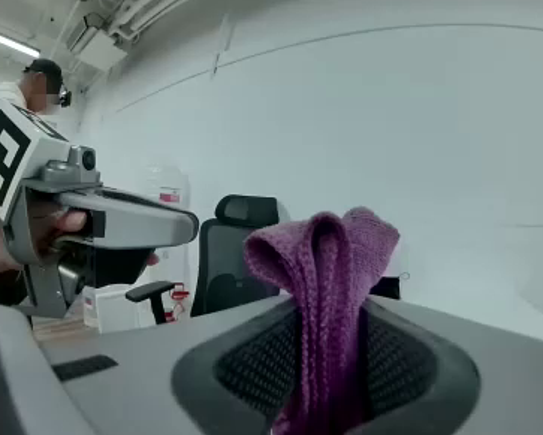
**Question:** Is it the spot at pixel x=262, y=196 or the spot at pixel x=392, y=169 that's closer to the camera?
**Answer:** the spot at pixel x=392, y=169

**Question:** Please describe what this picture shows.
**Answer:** A gripper holds a purple cloth above a pale table in a white-walled room, with a dark office chair behind it and a person operating another gripper device at the left.

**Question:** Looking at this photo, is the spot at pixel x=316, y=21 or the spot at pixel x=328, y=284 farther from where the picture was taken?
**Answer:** the spot at pixel x=316, y=21

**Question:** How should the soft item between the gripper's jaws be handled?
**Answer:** Keep a gentle but firm pinch on the fabric so that it does not slip, and lower it slowly onto a clear surface.

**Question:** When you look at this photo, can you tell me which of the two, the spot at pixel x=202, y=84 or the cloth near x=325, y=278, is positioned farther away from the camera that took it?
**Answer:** the spot at pixel x=202, y=84

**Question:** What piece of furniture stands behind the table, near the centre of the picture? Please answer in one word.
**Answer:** Chair

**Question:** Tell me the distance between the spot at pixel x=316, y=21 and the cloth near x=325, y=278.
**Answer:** 64.5 inches

